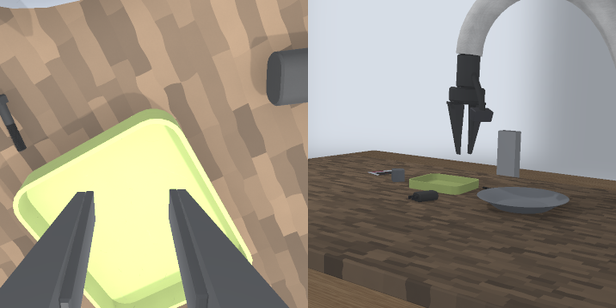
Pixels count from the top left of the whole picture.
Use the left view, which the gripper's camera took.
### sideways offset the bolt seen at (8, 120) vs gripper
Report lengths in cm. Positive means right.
-7.4

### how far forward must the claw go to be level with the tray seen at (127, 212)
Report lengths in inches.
3.5

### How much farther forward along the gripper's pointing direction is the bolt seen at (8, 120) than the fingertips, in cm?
8.3

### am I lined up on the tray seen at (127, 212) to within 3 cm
no

